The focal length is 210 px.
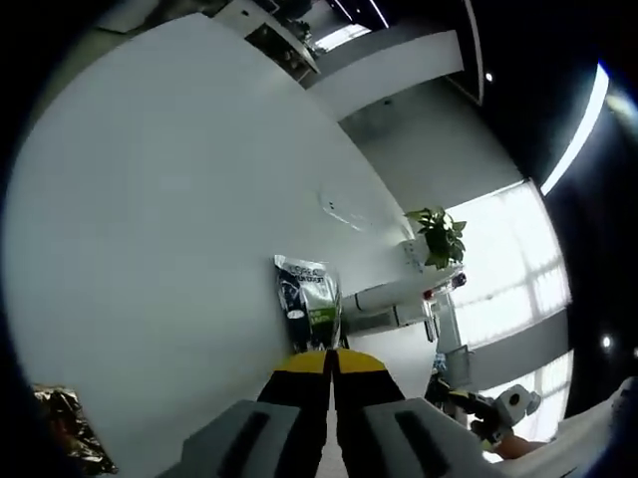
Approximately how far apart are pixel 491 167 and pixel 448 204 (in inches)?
33.81

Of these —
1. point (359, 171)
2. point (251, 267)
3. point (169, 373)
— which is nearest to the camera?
point (169, 373)

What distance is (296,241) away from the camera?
27.6 centimetres

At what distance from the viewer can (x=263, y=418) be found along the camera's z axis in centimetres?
4.9

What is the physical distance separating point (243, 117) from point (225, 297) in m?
0.27

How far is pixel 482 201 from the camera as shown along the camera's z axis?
6.548 ft

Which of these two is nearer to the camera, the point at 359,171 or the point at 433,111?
the point at 359,171

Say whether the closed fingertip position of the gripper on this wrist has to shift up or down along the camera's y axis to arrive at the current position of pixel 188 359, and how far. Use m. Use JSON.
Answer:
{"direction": "down", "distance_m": 0.026}

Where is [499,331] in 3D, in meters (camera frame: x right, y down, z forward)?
(2.002, 0.922, 1.719)

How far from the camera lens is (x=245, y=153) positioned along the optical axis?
24.2 centimetres

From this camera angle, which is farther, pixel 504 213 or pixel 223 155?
pixel 504 213

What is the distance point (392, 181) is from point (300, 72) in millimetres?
1802

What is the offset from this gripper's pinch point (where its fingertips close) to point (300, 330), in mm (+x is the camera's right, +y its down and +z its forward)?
(-26, 31, 84)

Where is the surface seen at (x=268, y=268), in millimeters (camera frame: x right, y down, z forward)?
(-63, 17, 216)

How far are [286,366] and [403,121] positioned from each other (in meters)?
3.32

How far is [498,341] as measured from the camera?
1.70 meters

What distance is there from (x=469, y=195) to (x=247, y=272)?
8.817ft

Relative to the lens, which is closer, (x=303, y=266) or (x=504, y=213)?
(x=303, y=266)

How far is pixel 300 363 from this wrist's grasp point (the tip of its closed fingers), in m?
0.03

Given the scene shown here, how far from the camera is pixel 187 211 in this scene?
0.15 m

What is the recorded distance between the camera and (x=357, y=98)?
207.3cm

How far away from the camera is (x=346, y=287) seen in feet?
1.16

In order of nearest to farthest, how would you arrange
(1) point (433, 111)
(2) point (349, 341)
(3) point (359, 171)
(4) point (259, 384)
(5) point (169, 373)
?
(5) point (169, 373) → (4) point (259, 384) → (2) point (349, 341) → (3) point (359, 171) → (1) point (433, 111)

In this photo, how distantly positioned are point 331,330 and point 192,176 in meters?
0.23

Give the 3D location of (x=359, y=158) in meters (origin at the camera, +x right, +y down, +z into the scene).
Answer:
(0.144, -0.435, 0.908)

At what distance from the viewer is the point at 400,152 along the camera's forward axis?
253.0cm

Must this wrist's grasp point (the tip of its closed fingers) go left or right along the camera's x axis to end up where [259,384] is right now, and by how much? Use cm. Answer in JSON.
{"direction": "left", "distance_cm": 5.7}
